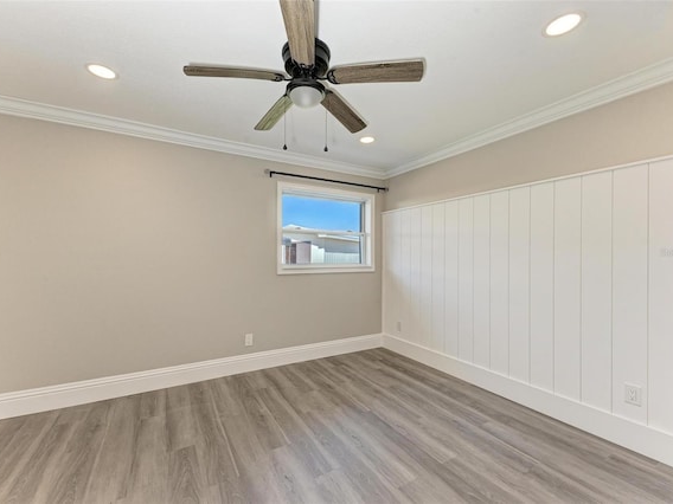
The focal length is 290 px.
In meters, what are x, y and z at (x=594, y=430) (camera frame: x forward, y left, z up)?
(2.28, -1.91, -1.33)

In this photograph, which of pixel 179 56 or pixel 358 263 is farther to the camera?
pixel 358 263

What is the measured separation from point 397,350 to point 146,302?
10.2 feet

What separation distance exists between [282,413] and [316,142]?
271cm

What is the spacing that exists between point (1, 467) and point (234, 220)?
248 cm

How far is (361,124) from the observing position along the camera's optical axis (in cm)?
196

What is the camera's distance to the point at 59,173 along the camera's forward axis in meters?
2.47

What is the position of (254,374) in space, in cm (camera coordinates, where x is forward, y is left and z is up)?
(324, 93, -137)

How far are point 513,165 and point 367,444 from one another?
275cm

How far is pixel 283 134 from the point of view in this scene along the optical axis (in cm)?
300

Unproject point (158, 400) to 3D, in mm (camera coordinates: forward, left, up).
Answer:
(2618, 1643, -1366)

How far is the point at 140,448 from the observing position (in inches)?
76.7

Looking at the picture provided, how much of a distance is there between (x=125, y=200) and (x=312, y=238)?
82.3 inches

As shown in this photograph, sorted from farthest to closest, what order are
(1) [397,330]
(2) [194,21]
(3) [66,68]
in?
(1) [397,330] → (3) [66,68] → (2) [194,21]

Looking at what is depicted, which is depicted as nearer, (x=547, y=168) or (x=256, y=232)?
(x=547, y=168)

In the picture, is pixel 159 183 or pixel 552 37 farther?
pixel 159 183

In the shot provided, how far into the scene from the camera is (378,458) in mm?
1943

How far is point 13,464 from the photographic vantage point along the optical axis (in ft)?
5.79

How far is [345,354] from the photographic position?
3.95 meters

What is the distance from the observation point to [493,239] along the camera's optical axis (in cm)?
301

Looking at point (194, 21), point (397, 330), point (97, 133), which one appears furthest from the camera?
point (397, 330)

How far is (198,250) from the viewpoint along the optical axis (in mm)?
3086

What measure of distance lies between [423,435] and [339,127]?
272 centimetres
